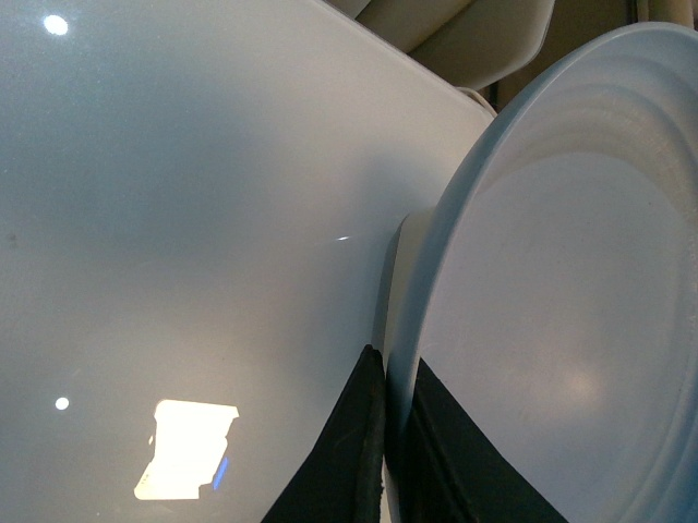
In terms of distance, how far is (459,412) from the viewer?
0.077m

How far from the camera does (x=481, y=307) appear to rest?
4.83 inches

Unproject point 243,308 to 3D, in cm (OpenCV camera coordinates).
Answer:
(-9.5, 3.7, 39.5)

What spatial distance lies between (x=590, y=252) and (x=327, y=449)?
4.73 inches

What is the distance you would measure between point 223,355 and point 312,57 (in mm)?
326

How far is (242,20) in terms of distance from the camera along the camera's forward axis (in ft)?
1.404

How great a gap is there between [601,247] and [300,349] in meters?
0.315

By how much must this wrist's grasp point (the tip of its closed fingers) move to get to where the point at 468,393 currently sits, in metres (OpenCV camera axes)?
(0.025, 0.015, 0.022)

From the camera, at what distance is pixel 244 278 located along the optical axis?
39.9cm

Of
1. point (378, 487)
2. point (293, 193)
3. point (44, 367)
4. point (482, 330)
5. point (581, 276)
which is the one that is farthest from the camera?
point (293, 193)

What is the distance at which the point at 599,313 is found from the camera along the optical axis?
152mm

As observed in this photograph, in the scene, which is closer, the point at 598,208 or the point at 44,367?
the point at 598,208

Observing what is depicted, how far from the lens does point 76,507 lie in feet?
1.012

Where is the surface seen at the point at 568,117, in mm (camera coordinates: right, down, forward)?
(65, -45, 128)

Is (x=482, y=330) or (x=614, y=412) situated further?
(x=614, y=412)

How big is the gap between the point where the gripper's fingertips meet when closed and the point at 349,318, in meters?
0.355

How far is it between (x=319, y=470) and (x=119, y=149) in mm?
364

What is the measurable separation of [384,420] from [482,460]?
19 mm

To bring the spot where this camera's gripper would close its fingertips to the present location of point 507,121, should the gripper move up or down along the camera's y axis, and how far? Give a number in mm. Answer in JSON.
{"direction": "up", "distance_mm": 52}

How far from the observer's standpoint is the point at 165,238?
14.34 inches

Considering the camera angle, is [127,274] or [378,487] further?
[127,274]

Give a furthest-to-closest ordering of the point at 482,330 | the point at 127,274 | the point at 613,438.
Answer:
the point at 127,274, the point at 613,438, the point at 482,330

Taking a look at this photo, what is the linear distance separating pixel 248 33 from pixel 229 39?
0.076 feet

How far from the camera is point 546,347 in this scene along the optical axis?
5.45 inches

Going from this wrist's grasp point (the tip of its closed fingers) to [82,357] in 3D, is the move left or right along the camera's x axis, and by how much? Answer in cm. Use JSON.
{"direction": "left", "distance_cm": 20.7}

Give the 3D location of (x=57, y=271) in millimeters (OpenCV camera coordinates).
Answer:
(-215, 3, 318)

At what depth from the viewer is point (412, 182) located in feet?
1.728
